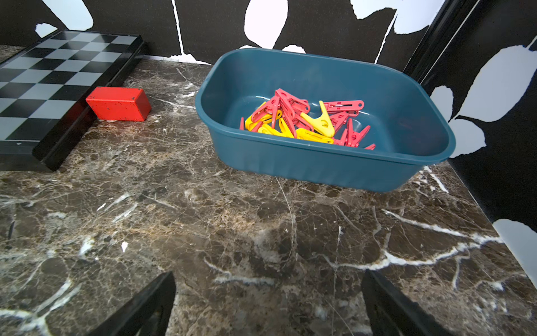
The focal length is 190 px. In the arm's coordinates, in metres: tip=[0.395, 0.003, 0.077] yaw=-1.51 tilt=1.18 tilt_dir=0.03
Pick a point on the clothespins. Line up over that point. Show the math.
Clothespins: pixel (305, 122)
Where the gripper would land: (259, 303)
Offset right in the picture ≈ 0.056 m
Offset up in the picture ≈ 0.193 m
Picture right, in the arm's axes = (cos(yaw), sin(yaw)) = (cos(-1.51), sin(-1.51)) = (0.061, -0.998)
Picture up, in the arm's axes = (-sin(yaw), cos(yaw)) = (0.998, 0.061)
Move = offset right × picture right + offset up × picture up = 0.056 × (0.061, -0.998) + 0.193 × (0.998, 0.061) = (0.196, -0.044) m
New position = tip + move = (0.395, 0.003) + (0.196, -0.044) = (0.591, -0.041) m
Length of the move = √(0.196² + (-0.044)²) = 0.201 m
Lined up before moving (within 0.02 m)? 0.201 ≥ 0.02, so no
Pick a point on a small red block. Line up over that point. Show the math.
Small red block: pixel (119, 102)
Where the gripper would land: (259, 303)
Offset right in the picture ≈ -0.182 m
Offset up in the picture ≈ 0.187 m
Picture right, in the arm's axes = (cos(yaw), sin(yaw)) = (cos(-1.51), sin(-1.51)) = (0.061, -0.998)
Picture up, in the arm's axes = (-sin(yaw), cos(yaw)) = (0.998, 0.061)
Move = offset right × picture right + offset up × picture up = -0.182 × (0.061, -0.998) + 0.187 × (0.998, 0.061) = (0.176, 0.193) m
New position = tip + move = (0.395, 0.003) + (0.176, 0.193) = (0.571, 0.196) m
Length of the move = √(0.176² + 0.193²) = 0.261 m
Lined up before moving (within 0.02 m)? 0.261 ≥ 0.02, so no
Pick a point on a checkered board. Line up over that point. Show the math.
Checkered board: pixel (52, 79)
Where the gripper would land: (259, 303)
Offset right in the picture ≈ -0.278 m
Offset up in the picture ≈ 0.218 m
Picture right, in the arm's axes = (cos(yaw), sin(yaw)) = (cos(-1.51), sin(-1.51)) = (0.061, -0.998)
Picture up, in the arm's axes = (-sin(yaw), cos(yaw)) = (0.998, 0.061)
Move = offset right × picture right + offset up × picture up = -0.278 × (0.061, -0.998) + 0.218 × (0.998, 0.061) = (0.201, 0.291) m
New position = tip + move = (0.395, 0.003) + (0.201, 0.291) = (0.596, 0.294) m
Length of the move = √(0.201² + 0.291²) = 0.354 m
Lined up before moving (within 0.02 m)? 0.354 ≥ 0.02, so no
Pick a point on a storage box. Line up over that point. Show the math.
Storage box: pixel (319, 171)
Where the gripper would land: (259, 303)
Offset right in the picture ≈ 0.056 m
Offset up in the picture ≈ 0.103 m
Picture right, in the arm's axes = (cos(yaw), sin(yaw)) = (cos(-1.51), sin(-1.51)) = (0.061, -0.998)
Picture up, in the arm's axes = (-sin(yaw), cos(yaw)) = (0.998, 0.061)
Move = offset right × picture right + offset up × picture up = 0.056 × (0.061, -0.998) + 0.103 × (0.998, 0.061) = (0.106, -0.050) m
New position = tip + move = (0.395, 0.003) + (0.106, -0.050) = (0.501, -0.047) m
Length of the move = √(0.106² + (-0.050)²) = 0.117 m
Lined up before moving (within 0.02 m)? 0.117 ≥ 0.02, so no
